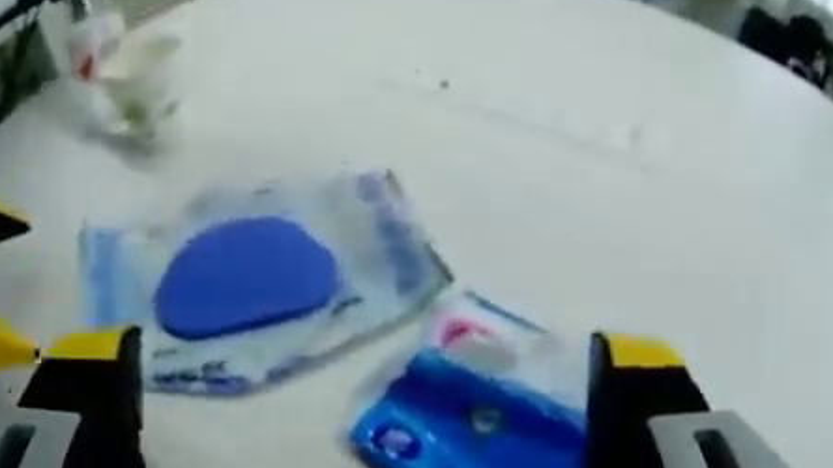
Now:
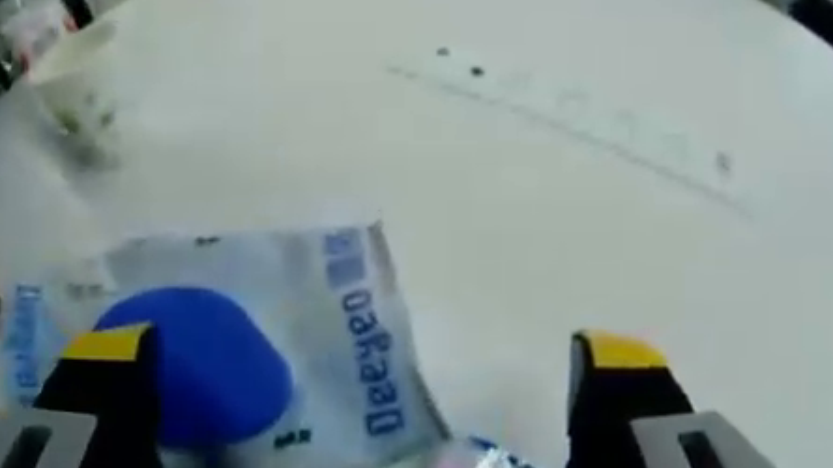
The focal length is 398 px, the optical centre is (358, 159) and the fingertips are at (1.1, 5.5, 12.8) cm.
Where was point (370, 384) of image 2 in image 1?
[397, 262]
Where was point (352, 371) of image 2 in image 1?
[383, 258]
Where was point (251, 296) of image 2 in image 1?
[305, 218]
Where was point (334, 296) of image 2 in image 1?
[366, 212]
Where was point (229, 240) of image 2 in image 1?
[279, 190]
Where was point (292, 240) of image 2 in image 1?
[330, 184]
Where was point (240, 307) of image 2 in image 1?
[297, 225]
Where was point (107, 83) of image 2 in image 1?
[174, 81]
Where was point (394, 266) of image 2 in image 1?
[406, 195]
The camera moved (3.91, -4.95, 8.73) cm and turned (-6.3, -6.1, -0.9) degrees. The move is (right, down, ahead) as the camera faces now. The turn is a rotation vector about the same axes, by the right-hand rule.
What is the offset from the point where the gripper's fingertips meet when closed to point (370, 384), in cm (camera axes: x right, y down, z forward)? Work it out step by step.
Same point in image 1: (397, 262)
Lens distortion: too large to triangulate
Estimated depth: about 13.0 cm
Right of the camera: about 0.4 cm
Down from the camera: about 8.3 cm
From the fingertips = (right, down, depth) - fingertips = (0.4, 8.3, 13.0) - (1.1, 5.5, 12.8) = (-0.7, 2.8, 0.2) cm
Is that point where the fingertips would close? no
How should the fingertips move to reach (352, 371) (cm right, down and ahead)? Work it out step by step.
Same point in image 1: (383, 258)
Lens distortion: too large to triangulate
Estimated depth: about 13.5 cm
Right of the camera: about -0.2 cm
Down from the camera: about 8.0 cm
From the fingertips = (right, down, depth) - fingertips = (-0.2, 8.0, 13.5) - (1.1, 5.5, 12.8) = (-1.3, 2.5, 0.7) cm
Is that point where the fingertips would close? no
